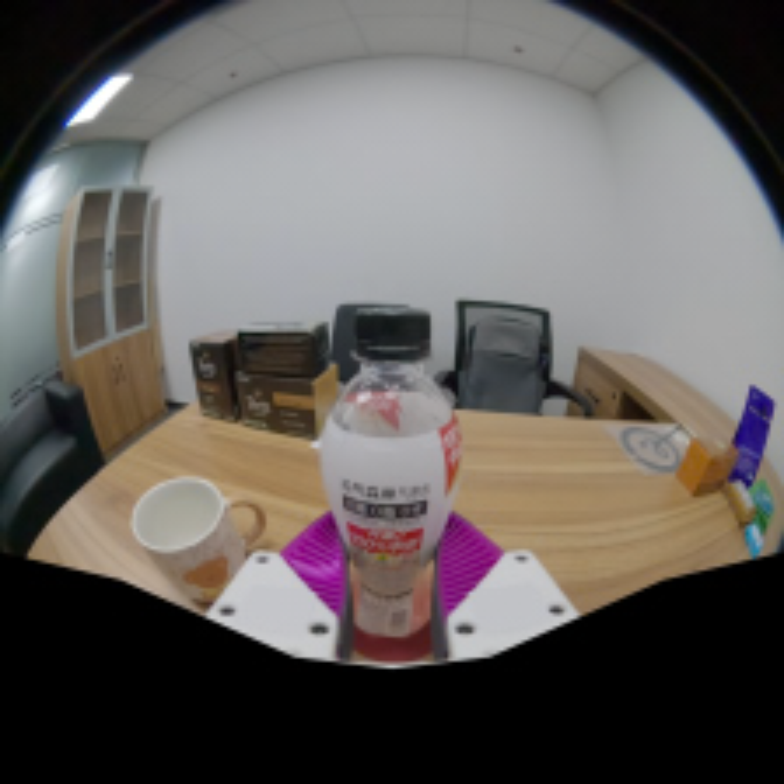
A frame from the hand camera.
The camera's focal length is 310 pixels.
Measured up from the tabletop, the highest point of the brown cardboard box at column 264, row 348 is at 170mm.
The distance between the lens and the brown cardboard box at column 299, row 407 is 443mm.
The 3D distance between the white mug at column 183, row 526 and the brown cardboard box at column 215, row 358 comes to 315mm.
